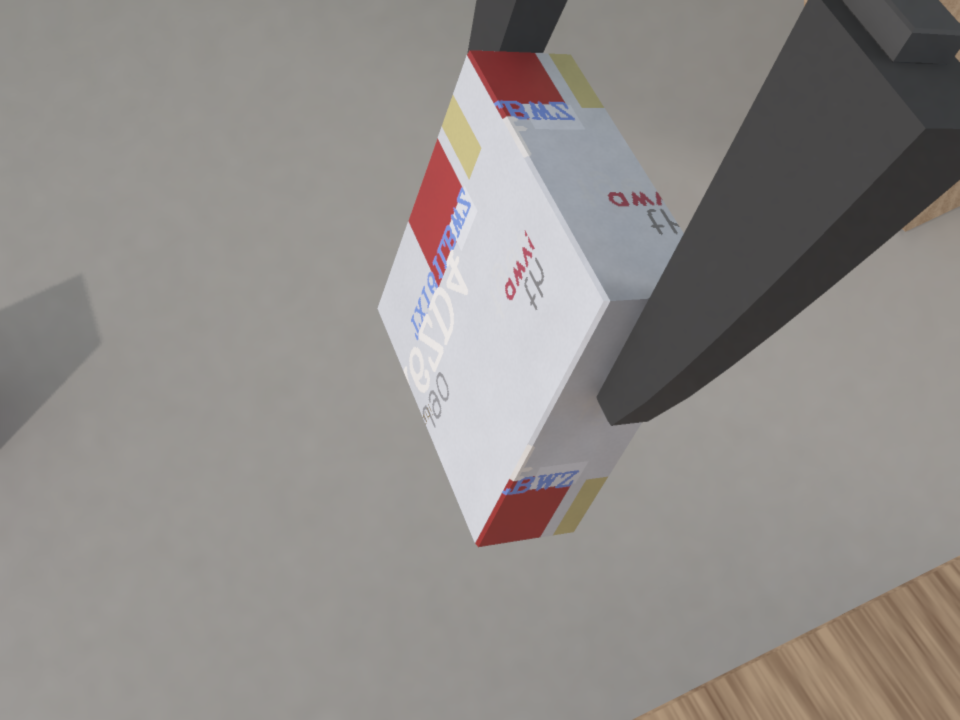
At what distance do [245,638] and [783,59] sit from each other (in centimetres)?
110.4

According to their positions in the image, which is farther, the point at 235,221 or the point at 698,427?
the point at 235,221

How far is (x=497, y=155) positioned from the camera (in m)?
0.27

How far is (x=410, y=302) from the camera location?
31.8 centimetres

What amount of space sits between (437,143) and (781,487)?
0.96 m

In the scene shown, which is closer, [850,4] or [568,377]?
[850,4]

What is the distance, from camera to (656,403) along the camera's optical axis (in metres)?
0.25

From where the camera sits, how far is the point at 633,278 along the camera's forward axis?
9.61 inches

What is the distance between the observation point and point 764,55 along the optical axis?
1578mm

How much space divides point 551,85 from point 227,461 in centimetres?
112.9

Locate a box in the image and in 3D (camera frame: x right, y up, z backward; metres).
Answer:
(524, 291), at (0.009, 0.014, -0.265)

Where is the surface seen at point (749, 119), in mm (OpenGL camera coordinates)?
(44, 39, -206)

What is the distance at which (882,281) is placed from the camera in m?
1.32

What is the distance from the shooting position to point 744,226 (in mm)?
210

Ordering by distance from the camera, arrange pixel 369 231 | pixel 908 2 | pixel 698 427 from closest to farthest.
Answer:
1. pixel 908 2
2. pixel 698 427
3. pixel 369 231

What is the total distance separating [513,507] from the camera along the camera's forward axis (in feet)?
0.94

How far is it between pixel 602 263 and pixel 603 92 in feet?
4.59

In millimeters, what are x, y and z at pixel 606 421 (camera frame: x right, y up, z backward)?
(27, -13, -272)
